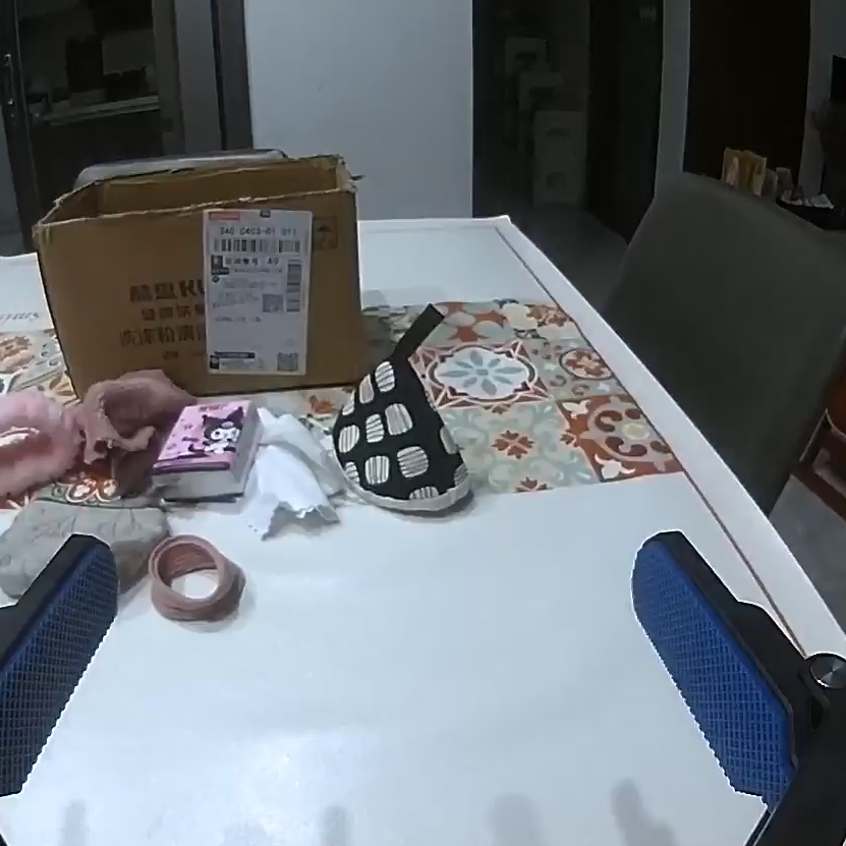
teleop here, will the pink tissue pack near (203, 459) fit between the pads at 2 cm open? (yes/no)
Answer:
no
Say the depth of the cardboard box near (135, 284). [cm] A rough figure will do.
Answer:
42
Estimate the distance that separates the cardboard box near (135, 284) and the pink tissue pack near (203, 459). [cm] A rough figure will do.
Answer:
15
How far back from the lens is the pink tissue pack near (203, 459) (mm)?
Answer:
353
